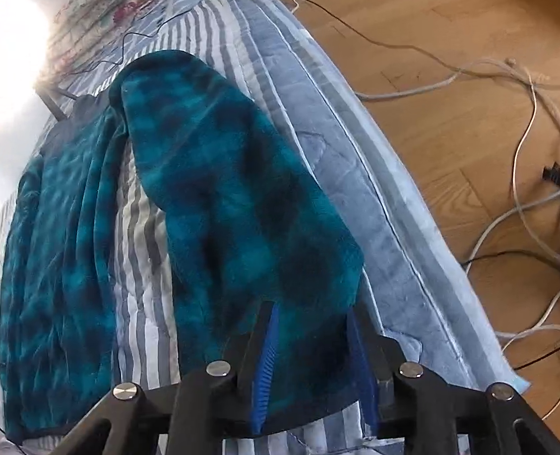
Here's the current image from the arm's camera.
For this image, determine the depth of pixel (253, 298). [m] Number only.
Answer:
0.180
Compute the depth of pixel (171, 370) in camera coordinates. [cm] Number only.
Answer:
19.3
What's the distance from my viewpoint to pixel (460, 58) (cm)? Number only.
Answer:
60.4
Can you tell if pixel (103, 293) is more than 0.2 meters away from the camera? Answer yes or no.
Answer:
Yes.
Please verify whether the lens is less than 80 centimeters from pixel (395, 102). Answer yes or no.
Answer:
Yes.
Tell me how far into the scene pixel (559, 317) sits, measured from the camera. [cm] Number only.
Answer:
32.3
